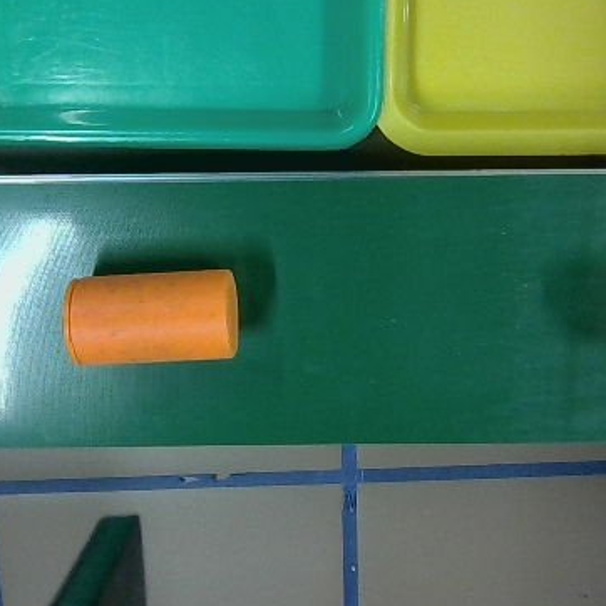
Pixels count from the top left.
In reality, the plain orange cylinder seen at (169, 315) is 1.8 inches wide.
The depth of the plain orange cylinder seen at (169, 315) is 15.2 inches.
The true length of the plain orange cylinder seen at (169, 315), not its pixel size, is 3.4 inches.
